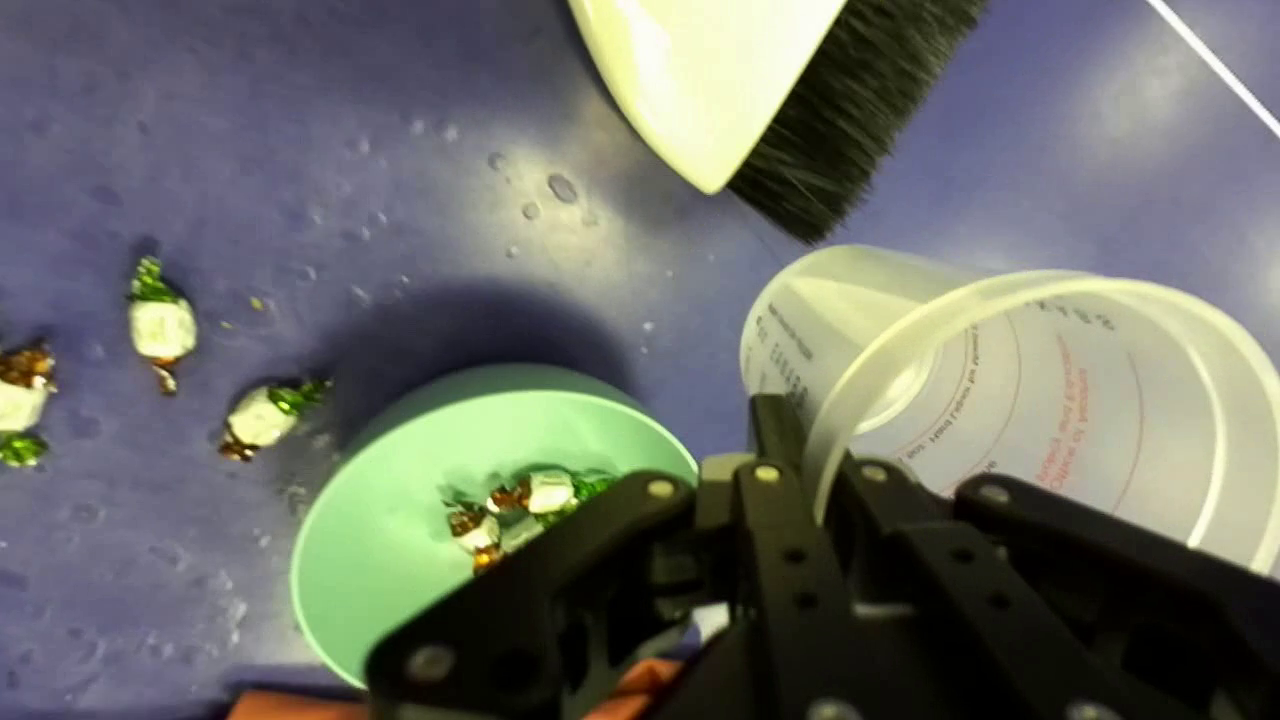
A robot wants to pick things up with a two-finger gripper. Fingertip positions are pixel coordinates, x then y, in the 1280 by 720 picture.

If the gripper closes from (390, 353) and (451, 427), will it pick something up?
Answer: Yes

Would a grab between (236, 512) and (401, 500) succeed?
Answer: Yes

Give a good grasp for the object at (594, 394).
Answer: [[361, 377], [418, 430]]

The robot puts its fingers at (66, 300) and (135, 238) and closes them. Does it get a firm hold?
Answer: No

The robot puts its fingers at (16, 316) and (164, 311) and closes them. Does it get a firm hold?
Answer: No

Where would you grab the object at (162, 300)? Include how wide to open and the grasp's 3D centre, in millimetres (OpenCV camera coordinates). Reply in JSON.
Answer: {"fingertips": [[109, 322], [224, 315]], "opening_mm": 39, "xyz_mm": [-183, -16, 281]}

